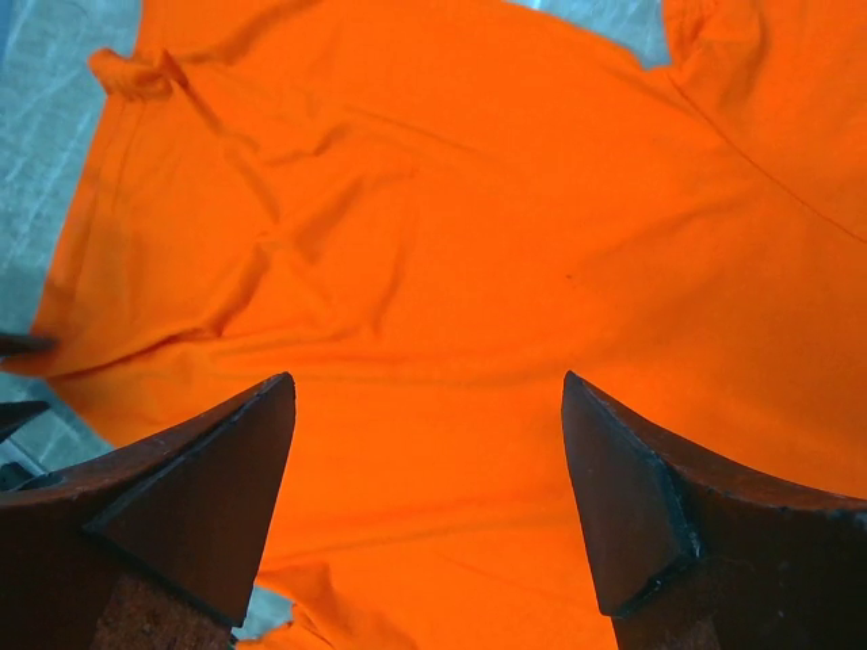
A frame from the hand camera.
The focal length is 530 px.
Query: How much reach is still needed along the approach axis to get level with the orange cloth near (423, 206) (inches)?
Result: 6.8 inches in the pointing direction.
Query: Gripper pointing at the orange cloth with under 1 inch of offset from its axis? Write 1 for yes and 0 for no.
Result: 0
